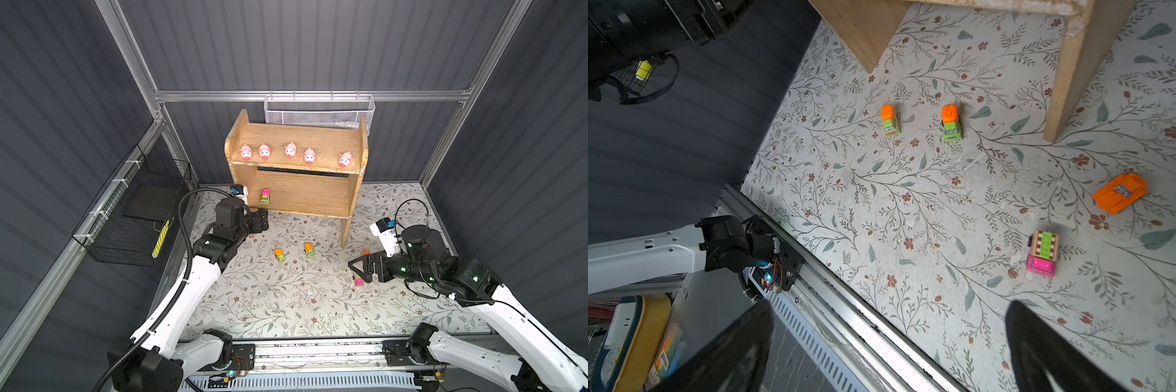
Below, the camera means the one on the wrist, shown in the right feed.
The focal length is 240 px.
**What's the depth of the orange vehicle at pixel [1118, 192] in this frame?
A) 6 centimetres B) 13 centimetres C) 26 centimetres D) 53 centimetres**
C)

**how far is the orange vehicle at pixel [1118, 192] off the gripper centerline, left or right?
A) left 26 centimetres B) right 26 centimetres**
B)

